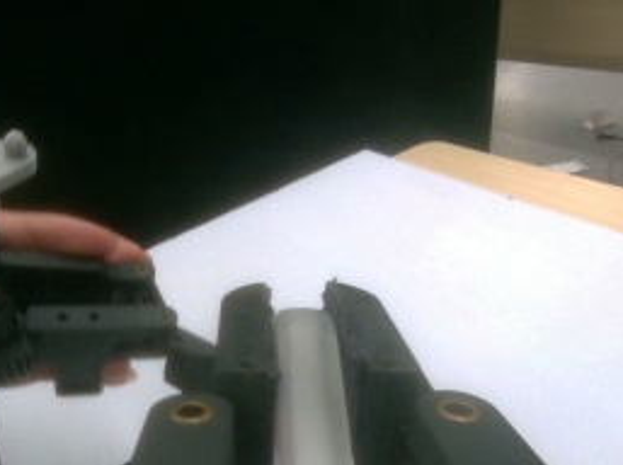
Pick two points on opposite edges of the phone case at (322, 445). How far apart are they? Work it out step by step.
Actual size ≈ 1.1 cm
Edges: (275, 452), (349, 442)
Size in the image = sqrt((349 - 275)^2 + (452 - 442)^2) = 75 px
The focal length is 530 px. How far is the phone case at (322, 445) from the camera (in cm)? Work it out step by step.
Depth = focal length * actual size / size in the image = 530 * 1.1 / 75 = 7.8 cm
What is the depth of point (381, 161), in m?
0.566
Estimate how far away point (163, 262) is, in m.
0.493
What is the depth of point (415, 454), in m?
0.070
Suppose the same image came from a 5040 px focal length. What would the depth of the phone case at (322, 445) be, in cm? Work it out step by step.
Depth = focal length * actual size / size in the image = 5040 * 1.1 / 75 = 73.9 cm
